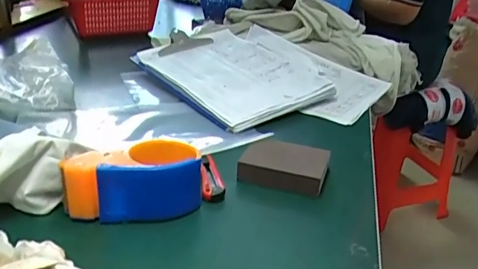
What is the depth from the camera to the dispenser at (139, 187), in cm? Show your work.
Edge pixels: (64, 190), (200, 174)
Physical size parallel to the image plane ≈ 14.1 cm
Size in the image = sqrt((200 - 64)^2 + (190 - 174)^2) = 137 px
Focal length ≈ 460 px
Distance from the camera = focal length * physical size / size in the image = 460 * 14.1 / 137 = 47.3 cm
